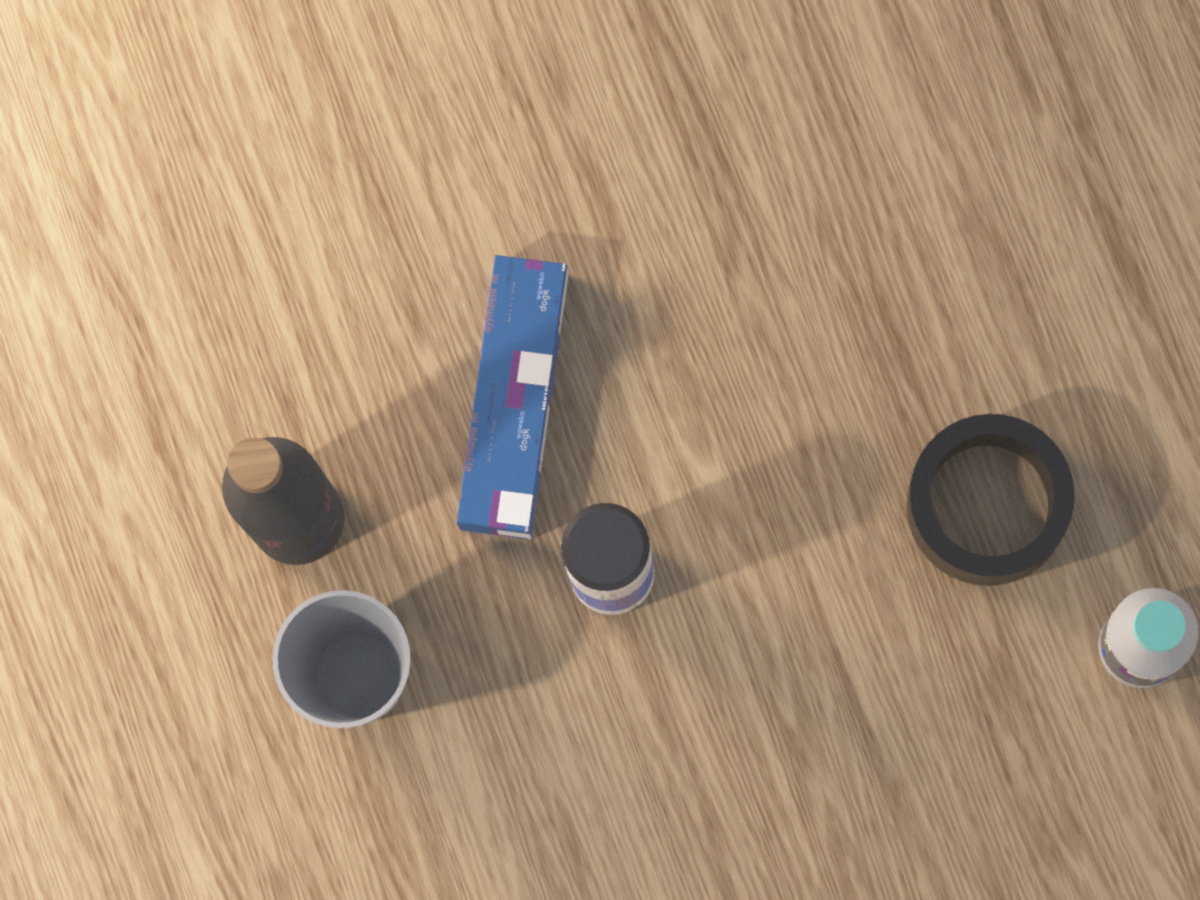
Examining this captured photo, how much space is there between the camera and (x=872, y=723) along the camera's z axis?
2503 mm

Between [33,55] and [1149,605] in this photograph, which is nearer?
[1149,605]

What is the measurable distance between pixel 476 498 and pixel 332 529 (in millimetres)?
91

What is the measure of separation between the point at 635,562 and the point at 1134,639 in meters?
0.303

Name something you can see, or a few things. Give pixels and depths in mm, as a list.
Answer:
- box (513, 397): 2504 mm

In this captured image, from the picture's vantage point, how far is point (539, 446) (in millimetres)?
2499

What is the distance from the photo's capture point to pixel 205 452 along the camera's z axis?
2.543 m

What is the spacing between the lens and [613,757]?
250.5cm

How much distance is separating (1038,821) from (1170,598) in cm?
17.3

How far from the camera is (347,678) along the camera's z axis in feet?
8.249

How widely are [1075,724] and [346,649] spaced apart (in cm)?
45.7

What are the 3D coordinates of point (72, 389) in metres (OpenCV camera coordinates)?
(-0.335, -0.038, 2.553)

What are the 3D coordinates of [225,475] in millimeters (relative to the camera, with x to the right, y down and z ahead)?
(-223, 15, 2395)

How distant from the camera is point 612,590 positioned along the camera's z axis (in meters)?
2.391

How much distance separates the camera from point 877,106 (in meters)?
2.563

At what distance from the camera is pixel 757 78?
8.427 feet
